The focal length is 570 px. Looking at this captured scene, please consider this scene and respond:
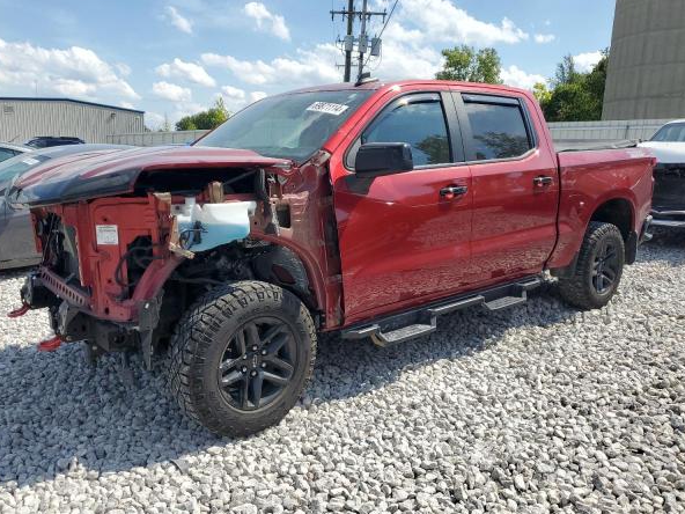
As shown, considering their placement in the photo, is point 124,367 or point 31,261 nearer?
point 124,367

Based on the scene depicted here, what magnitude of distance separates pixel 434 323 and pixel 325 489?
1498 mm

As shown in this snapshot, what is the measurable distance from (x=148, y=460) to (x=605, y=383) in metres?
2.94

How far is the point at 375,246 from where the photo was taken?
344 cm

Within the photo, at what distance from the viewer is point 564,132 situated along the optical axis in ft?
72.5

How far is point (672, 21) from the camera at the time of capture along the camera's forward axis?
139 ft

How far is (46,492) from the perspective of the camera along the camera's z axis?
264 centimetres

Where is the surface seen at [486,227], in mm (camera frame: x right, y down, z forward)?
(1032, -212, 4095)

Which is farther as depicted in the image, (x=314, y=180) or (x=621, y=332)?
(x=621, y=332)

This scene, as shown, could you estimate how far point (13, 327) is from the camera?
4822 millimetres

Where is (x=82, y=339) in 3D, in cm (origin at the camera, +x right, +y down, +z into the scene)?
(-144, 46, 315)

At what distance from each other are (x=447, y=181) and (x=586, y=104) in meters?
49.7

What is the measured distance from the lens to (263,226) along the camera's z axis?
3017 millimetres

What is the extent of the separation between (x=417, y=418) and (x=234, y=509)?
4.08ft

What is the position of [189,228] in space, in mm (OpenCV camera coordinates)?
(-741, -137, 2748)

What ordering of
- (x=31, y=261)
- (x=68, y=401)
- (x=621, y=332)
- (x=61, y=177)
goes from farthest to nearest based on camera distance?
(x=31, y=261)
(x=621, y=332)
(x=68, y=401)
(x=61, y=177)

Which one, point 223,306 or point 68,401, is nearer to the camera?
point 223,306

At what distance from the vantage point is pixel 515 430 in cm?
326

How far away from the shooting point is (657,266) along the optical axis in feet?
24.2

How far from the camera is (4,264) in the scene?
6.28 m

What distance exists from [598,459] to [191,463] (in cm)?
211

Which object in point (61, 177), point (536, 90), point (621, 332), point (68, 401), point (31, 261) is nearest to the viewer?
point (61, 177)

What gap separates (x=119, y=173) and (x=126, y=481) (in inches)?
58.0
